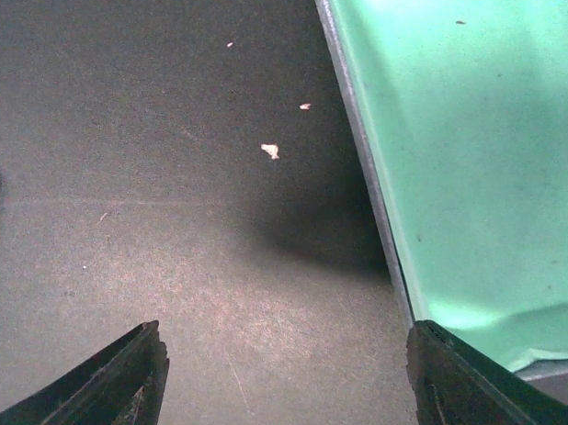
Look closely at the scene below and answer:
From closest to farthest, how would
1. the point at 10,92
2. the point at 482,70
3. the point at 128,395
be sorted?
1. the point at 128,395
2. the point at 482,70
3. the point at 10,92

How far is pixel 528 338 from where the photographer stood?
0.12 meters

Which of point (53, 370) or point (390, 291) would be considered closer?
point (390, 291)

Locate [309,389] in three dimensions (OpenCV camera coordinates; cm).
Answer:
(0.9, 6.7, 13.5)

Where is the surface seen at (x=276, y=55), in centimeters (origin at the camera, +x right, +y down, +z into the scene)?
(-0.3, -5.1, 11.6)

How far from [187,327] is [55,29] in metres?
0.12

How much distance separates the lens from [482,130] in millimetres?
111

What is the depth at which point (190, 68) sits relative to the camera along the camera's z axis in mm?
120

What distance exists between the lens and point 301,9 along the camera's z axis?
0.369 ft

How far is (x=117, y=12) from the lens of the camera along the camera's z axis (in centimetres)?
12.0

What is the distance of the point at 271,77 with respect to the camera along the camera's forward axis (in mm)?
117

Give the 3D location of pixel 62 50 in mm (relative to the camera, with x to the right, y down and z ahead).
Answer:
(-78, -57, 124)

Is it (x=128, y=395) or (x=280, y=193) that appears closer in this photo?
(x=128, y=395)

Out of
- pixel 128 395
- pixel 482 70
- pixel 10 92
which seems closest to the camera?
pixel 128 395

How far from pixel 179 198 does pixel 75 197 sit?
4.2 cm

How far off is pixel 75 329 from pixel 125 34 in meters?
0.12

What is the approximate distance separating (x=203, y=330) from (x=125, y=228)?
49mm

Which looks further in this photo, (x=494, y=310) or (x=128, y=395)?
(x=494, y=310)

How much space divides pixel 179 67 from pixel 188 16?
16mm

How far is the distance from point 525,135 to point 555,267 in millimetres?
44

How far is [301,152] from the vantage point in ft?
0.40

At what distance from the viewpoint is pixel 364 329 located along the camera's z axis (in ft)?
0.42

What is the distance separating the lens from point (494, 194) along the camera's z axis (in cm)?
11.4
